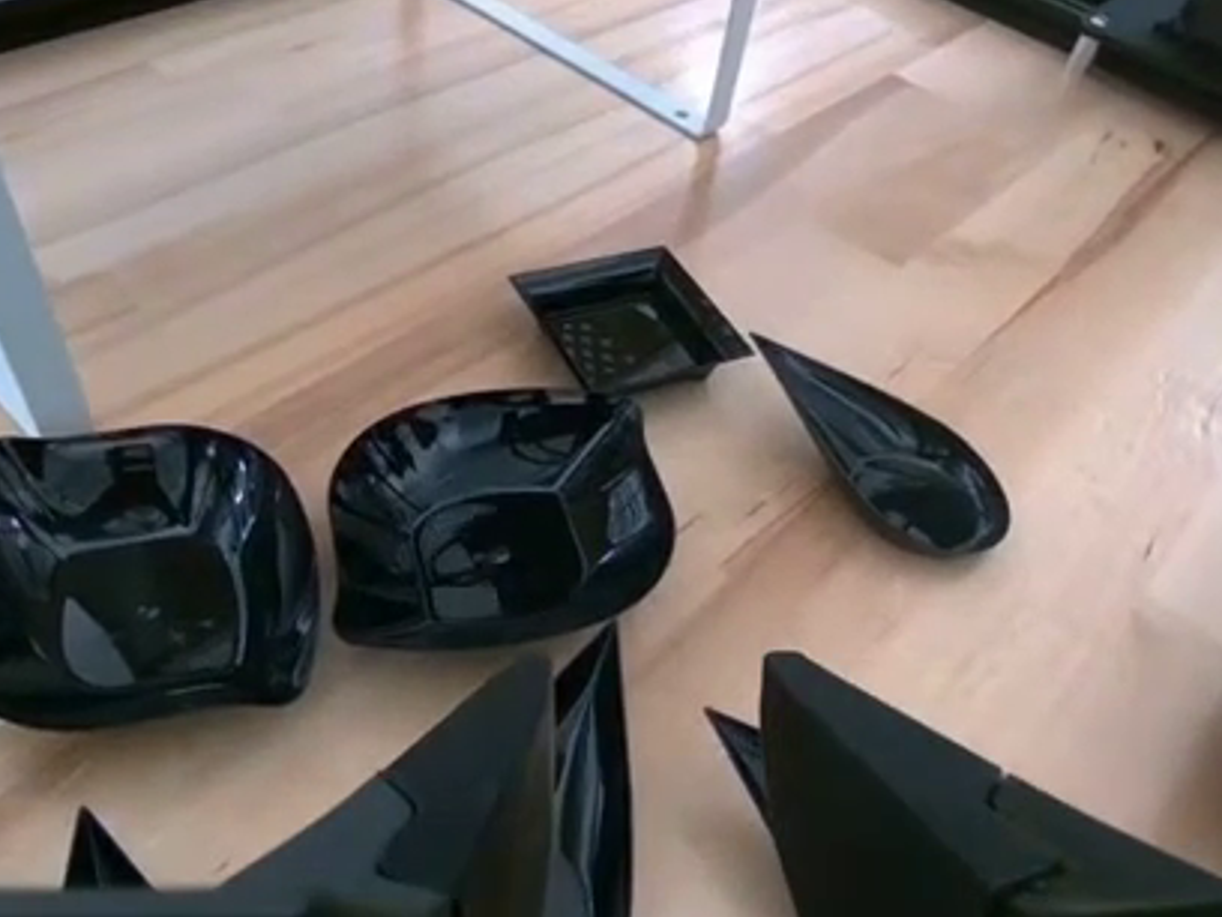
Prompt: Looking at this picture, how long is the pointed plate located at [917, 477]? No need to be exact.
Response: 9 cm

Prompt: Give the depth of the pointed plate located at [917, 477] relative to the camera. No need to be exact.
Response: 30 cm

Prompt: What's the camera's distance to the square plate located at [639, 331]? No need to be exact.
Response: 34 cm

